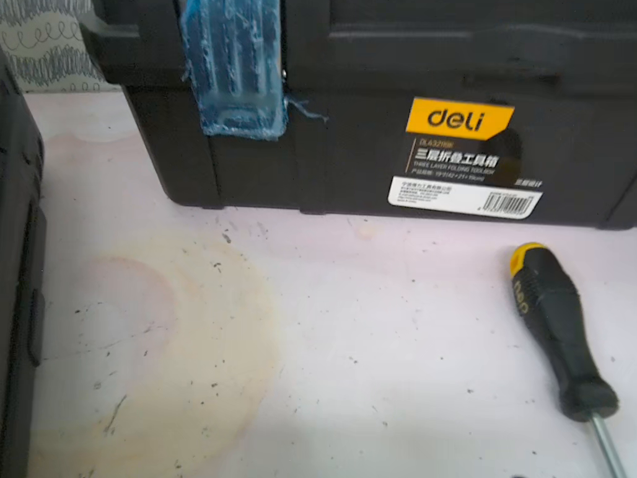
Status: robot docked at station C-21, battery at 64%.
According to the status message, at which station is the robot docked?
Station C-21.

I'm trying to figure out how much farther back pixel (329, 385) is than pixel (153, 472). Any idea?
Relative to pixel (153, 472), pixel (329, 385) is further back by 2.9 centimetres.

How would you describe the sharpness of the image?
Somewhat soft and slightly blurry.

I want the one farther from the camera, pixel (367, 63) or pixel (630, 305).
Measured from the camera, the farther of pixel (367, 63) and pixel (630, 305) is pixel (630, 305).

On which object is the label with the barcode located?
On the black toolbox.

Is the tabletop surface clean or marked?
The tabletop surface is marked with stains and small dark specks.

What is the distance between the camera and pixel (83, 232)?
Seen from the camera, pixel (83, 232) lies at a depth of 27.1 centimetres.

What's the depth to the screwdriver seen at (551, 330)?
From the lens, the screwdriver seen at (551, 330) is about 20.4 centimetres away.

